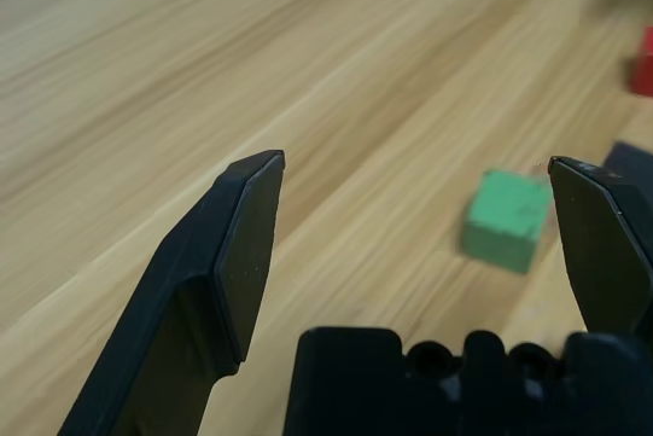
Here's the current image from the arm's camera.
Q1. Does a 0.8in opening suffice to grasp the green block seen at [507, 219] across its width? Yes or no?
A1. no

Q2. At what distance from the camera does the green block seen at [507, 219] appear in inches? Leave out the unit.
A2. 9.9

